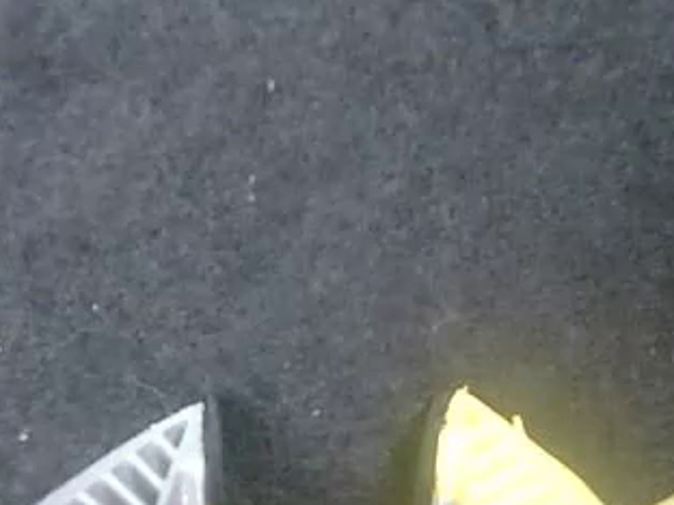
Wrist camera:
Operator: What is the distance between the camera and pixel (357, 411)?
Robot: 12.4 cm.
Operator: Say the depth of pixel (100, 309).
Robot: 11.8 cm.
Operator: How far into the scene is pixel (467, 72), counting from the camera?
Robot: 11.8 cm.
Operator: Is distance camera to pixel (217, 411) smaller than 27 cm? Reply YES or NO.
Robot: YES.
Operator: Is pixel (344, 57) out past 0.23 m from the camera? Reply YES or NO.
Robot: NO.
